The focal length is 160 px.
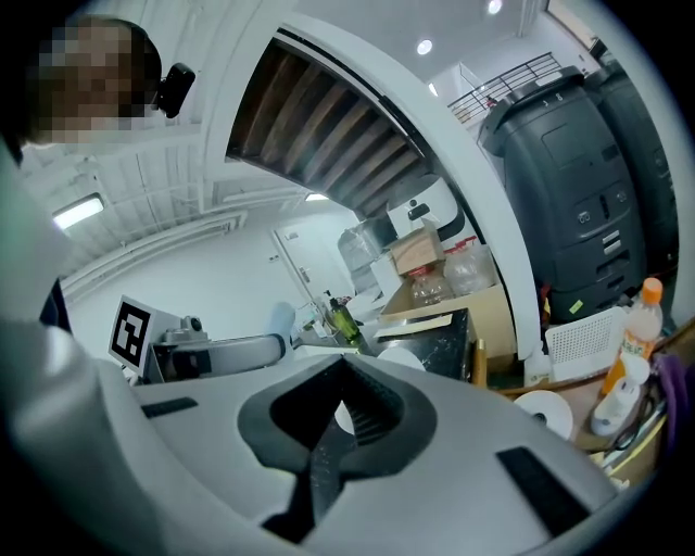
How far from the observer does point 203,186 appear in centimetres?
135.2

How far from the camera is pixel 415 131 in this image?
1648mm

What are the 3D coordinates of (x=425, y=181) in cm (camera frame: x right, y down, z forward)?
(57.6, -67.9, 105.5)

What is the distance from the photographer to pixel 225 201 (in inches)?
70.77

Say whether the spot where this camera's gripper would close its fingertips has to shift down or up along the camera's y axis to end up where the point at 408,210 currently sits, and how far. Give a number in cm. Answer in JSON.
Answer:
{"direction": "up", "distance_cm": 53.3}

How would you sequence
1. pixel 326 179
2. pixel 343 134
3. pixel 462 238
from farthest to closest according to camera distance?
pixel 326 179
pixel 343 134
pixel 462 238

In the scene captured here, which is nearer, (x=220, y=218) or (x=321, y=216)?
(x=220, y=218)

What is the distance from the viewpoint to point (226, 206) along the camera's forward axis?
76.23 inches

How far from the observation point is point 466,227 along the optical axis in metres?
1.01

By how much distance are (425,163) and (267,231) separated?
2830 millimetres

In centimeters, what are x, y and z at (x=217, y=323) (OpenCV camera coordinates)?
(-191.2, 73.0, 200.8)

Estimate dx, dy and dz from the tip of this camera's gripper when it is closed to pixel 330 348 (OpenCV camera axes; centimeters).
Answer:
(-5.4, 22.2, 46.8)

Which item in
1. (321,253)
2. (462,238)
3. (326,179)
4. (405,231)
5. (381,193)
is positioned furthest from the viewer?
(321,253)

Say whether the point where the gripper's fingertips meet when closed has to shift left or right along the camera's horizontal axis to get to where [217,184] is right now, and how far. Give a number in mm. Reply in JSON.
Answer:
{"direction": "left", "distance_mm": 1707}

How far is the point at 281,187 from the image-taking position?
8.159 ft

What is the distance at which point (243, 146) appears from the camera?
132.4 centimetres

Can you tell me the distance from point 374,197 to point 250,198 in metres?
1.90

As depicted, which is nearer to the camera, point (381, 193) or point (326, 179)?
point (326, 179)

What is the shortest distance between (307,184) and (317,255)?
1.69 meters

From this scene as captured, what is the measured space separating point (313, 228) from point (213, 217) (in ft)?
6.64

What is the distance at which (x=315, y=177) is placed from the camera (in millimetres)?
1936

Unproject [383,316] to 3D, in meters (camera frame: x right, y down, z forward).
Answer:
(0.183, 0.213, 0.792)

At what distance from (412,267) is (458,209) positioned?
0.59 meters

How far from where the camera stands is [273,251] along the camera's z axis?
2.88 meters

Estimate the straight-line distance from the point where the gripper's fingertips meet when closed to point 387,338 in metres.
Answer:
0.37

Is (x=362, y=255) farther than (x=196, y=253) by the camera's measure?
No

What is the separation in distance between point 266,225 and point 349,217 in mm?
2202
